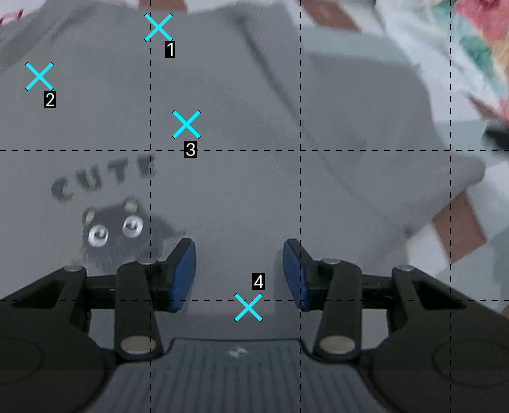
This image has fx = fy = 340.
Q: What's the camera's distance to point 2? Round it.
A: about 19 cm
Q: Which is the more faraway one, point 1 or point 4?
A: point 1
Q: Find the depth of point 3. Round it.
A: about 21 cm
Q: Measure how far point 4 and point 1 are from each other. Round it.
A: about 23 cm
